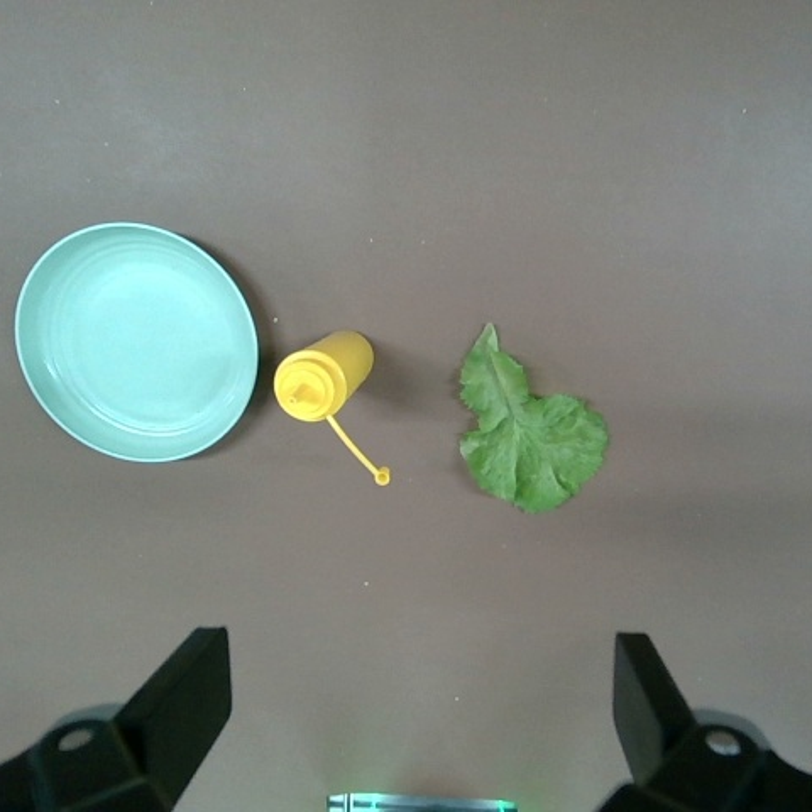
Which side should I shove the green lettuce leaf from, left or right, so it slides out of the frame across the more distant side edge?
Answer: right
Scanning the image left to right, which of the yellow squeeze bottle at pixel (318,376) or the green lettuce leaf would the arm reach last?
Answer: the green lettuce leaf
